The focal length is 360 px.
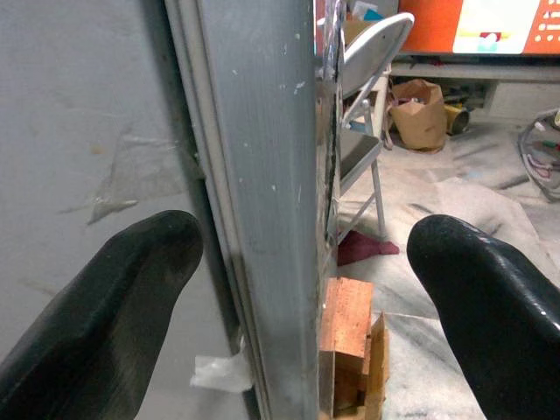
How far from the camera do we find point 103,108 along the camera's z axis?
0.11 meters

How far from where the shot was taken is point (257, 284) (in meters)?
0.14

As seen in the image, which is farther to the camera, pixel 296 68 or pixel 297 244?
pixel 297 244

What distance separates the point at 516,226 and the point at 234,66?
1.43 meters

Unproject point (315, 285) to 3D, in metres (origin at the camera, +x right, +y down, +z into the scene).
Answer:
(0.014, 0.032, 0.151)

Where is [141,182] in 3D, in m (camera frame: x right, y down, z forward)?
(-0.048, -0.009, 0.121)

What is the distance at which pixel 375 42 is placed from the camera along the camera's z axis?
764mm

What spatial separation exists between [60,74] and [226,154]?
2.00 inches

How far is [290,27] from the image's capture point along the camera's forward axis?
0.297 ft

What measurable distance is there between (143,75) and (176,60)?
1.0cm

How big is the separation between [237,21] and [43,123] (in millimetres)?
69

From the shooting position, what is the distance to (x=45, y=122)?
4.30 inches

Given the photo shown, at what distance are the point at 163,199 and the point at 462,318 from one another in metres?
0.10

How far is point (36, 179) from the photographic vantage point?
0.12 meters

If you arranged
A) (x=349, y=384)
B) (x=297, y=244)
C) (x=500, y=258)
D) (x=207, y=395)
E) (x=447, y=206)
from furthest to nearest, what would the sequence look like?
(x=447, y=206) > (x=349, y=384) > (x=207, y=395) > (x=297, y=244) > (x=500, y=258)

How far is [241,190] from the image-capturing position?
118 mm

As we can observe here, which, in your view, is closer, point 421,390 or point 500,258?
point 500,258

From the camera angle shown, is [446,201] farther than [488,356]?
Yes

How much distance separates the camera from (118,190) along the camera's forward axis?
123 mm

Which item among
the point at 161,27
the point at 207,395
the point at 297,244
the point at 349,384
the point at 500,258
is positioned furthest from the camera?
the point at 349,384

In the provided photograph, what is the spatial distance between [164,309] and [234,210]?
0.05 metres

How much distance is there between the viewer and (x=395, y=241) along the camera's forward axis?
121.4 centimetres

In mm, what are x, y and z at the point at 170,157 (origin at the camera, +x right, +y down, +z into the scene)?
(-36, -17, 114)
